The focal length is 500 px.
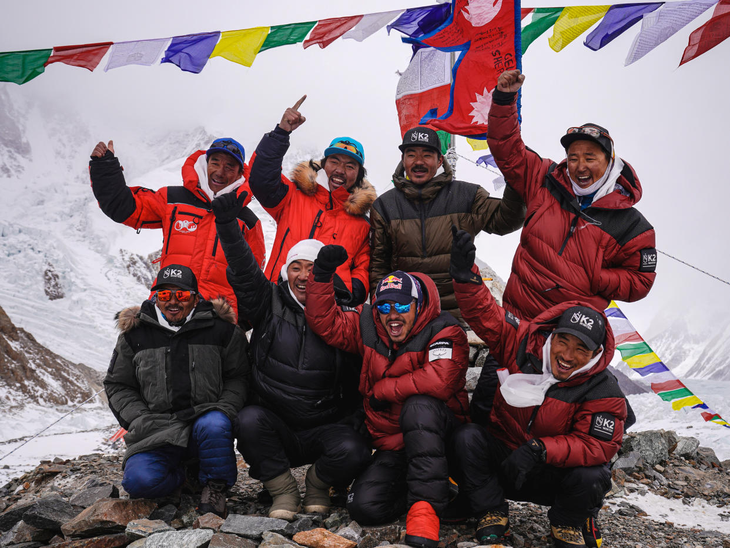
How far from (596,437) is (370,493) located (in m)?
1.45

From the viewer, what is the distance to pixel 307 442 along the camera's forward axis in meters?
3.70

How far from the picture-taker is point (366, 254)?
176 inches

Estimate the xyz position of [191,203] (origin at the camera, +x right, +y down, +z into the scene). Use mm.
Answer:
(-1542, -626, 4484)

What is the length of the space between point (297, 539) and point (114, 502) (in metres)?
1.38

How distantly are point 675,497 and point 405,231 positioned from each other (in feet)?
13.0

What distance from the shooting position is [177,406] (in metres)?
3.64

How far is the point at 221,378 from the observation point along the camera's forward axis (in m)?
3.83

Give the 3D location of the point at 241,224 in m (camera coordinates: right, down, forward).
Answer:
(-1.12, -0.45, 4.57)

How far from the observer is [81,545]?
9.70 ft

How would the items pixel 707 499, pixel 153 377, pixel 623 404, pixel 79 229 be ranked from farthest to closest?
pixel 79 229 → pixel 707 499 → pixel 153 377 → pixel 623 404

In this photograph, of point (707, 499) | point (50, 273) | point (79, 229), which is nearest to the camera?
point (707, 499)

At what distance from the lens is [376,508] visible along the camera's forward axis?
325cm

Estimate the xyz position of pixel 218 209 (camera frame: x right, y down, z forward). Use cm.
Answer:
(-101, -45, 347)

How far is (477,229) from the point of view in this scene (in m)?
4.20

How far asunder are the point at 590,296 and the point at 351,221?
6.58ft

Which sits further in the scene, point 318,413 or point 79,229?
point 79,229

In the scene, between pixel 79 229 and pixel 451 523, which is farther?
pixel 79 229

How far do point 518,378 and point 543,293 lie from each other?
2.38ft

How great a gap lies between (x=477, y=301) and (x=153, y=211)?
10.0 feet

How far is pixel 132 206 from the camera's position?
14.5 feet

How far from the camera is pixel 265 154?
4.07 metres

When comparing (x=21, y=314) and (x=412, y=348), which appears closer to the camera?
(x=412, y=348)
